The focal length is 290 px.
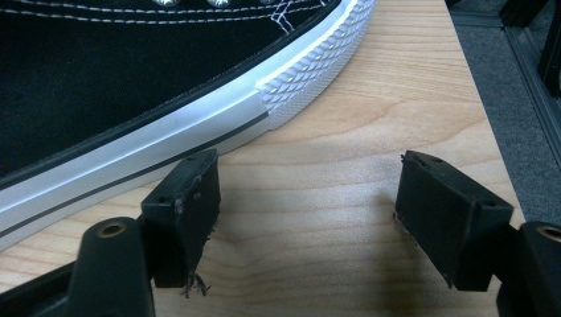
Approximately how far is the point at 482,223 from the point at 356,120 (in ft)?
0.234

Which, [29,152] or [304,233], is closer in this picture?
[29,152]

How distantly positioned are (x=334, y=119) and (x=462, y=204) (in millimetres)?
69

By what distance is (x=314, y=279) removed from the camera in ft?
0.310

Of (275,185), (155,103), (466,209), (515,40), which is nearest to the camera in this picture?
(466,209)

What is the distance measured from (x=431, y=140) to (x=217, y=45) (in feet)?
0.305

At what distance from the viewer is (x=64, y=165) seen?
0.083 meters

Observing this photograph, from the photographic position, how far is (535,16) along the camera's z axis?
3.198 feet

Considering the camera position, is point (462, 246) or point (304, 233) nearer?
point (462, 246)

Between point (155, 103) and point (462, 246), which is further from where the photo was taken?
point (155, 103)

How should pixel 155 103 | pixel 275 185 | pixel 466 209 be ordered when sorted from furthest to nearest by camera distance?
pixel 275 185 > pixel 155 103 > pixel 466 209

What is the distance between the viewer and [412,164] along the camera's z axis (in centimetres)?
8.3

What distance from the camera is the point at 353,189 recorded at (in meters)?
0.110

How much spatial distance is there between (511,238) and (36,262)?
138 millimetres

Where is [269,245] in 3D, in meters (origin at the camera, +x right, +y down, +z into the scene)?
(-0.004, 0.030, 0.100)

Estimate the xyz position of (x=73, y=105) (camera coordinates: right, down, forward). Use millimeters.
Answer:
(-58, -15, 81)

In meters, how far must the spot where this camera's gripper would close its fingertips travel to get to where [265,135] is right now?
0.024

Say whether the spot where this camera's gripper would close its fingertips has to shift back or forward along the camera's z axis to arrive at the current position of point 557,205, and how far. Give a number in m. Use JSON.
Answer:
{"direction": "forward", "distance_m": 0.573}

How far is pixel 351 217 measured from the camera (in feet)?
0.344

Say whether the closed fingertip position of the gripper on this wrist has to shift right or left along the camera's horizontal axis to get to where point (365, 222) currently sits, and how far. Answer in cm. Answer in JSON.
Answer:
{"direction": "right", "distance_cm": 2.2}

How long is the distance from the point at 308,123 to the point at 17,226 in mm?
108

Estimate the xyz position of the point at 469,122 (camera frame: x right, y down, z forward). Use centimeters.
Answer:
(8.2, -1.6, 12.4)

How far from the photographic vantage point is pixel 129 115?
3.45 inches

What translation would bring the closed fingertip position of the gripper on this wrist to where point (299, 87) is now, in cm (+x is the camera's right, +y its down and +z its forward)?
(-0.1, -3.5, 0.3)

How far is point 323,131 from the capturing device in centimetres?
12.3

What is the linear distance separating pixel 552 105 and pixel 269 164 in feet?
3.568

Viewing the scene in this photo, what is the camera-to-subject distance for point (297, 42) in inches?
4.29
